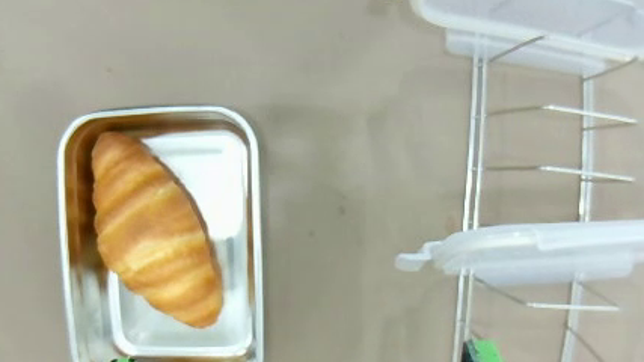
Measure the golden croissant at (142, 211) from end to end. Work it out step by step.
True size ≈ 13.1 cm
Edges: (117, 134), (179, 320)
Size in the image = √((179 - 117)² + (320 - 134)²) = 196 px
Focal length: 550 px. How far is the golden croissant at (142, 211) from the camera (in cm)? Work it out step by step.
Distance = focal length × true size / size in the image = 550 × 13.1 / 196 = 36.8 cm
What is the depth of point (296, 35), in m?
0.365
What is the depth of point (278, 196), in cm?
38.0
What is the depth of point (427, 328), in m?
0.391
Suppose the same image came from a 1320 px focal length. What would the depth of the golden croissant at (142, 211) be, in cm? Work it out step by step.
Distance = focal length × true size / size in the image = 1320 × 13.1 / 196 = 88.2 cm
